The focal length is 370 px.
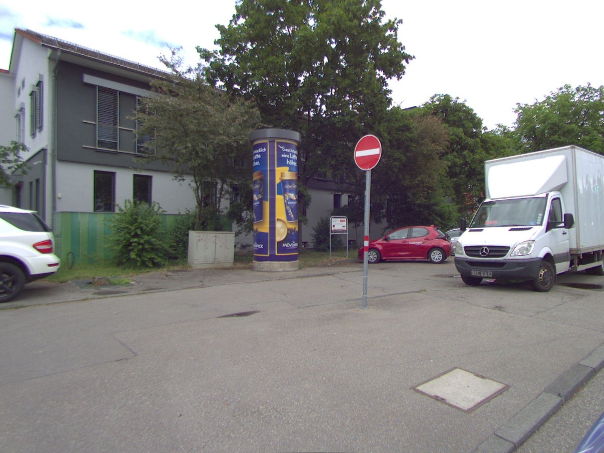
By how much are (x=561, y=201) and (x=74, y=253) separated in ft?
47.2

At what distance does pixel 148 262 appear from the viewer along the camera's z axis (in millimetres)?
11649

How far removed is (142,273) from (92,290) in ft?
7.35

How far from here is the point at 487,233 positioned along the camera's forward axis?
28.4 feet

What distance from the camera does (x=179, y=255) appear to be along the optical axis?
529 inches

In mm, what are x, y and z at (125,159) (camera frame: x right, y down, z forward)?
(-7342, -2710, 15986)

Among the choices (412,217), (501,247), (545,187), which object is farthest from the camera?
(412,217)

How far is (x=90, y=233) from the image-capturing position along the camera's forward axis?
1279 cm

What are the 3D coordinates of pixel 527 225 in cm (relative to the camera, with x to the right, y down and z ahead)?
(509, -1, 823)

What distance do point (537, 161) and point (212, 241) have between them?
388 inches

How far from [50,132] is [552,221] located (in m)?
16.6

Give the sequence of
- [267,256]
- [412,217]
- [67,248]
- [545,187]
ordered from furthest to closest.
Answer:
[412,217] → [67,248] → [267,256] → [545,187]

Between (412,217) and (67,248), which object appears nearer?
(67,248)

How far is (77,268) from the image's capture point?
11.2m

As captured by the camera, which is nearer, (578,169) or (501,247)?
(501,247)

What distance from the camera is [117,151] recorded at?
621 inches

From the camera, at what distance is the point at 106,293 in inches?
354

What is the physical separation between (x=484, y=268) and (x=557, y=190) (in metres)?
2.75

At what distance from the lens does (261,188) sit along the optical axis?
11402mm

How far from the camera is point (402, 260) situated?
1519 centimetres

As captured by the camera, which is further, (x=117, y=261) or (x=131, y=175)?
(x=131, y=175)

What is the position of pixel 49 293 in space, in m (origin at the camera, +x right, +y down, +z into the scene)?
(-5.23, 1.35, 8.04)

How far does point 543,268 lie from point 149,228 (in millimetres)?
10993
